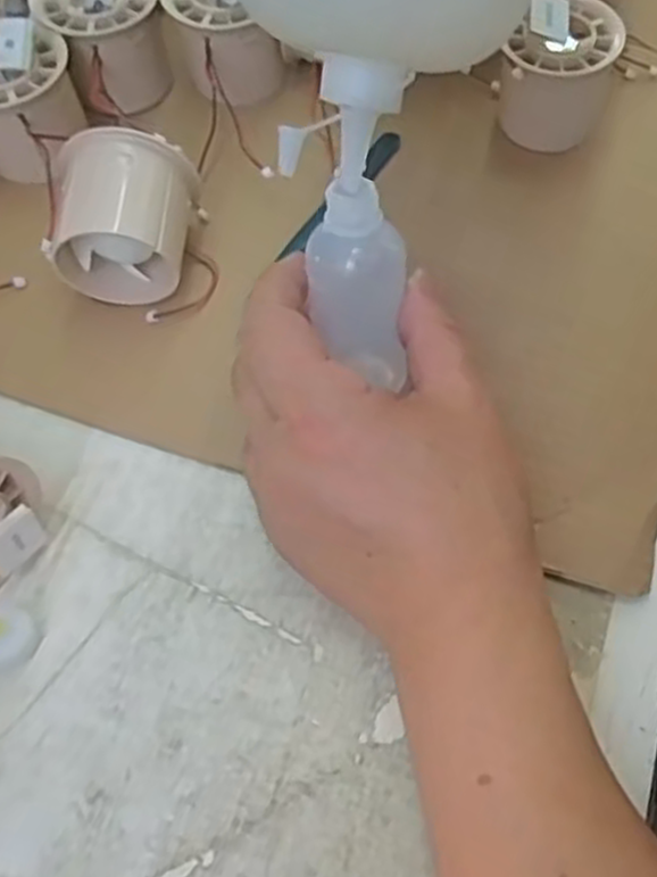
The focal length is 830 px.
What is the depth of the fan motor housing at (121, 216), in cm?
34.5
